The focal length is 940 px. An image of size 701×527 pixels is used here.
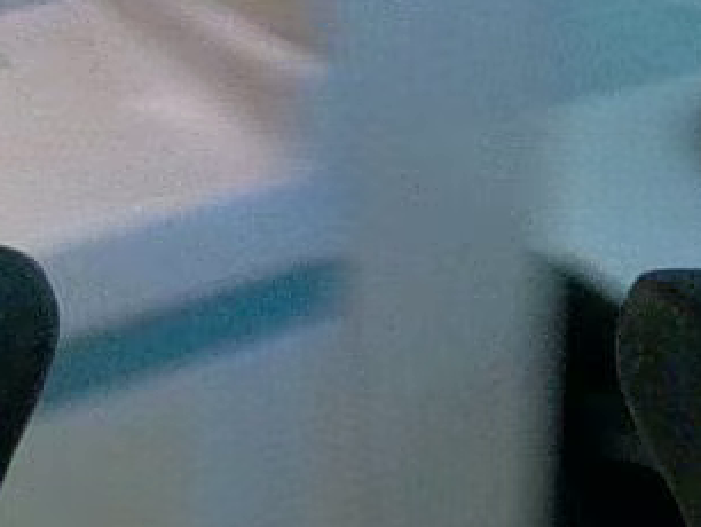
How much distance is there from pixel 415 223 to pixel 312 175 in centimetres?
4.8

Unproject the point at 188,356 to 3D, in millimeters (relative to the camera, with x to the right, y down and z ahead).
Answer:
(-56, 32, 322)

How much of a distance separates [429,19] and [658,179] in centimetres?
20.0

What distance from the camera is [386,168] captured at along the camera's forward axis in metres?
0.317

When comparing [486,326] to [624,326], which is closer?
[624,326]

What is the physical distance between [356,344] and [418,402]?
0.046 metres

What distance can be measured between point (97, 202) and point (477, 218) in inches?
5.41

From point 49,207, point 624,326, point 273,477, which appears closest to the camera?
point 624,326

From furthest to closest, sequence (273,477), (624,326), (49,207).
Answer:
(273,477), (49,207), (624,326)

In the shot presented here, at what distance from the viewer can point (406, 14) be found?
0.950ft

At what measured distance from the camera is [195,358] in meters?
0.324

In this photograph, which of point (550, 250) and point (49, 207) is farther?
point (550, 250)

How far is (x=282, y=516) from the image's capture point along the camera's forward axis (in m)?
0.383

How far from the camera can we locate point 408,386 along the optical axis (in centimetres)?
37.6

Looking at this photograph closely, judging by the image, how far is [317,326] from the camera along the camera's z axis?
0.341 metres

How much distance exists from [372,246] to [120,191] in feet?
0.295

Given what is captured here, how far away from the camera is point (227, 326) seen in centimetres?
32.3

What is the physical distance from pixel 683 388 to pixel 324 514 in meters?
0.316

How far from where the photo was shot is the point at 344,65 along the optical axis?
28.9 centimetres

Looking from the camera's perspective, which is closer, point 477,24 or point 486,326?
point 477,24

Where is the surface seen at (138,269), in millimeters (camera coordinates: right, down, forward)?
(-66, 2, 289)

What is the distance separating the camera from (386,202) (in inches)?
12.79

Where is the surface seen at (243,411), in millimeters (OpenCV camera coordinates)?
(-40, 54, 346)
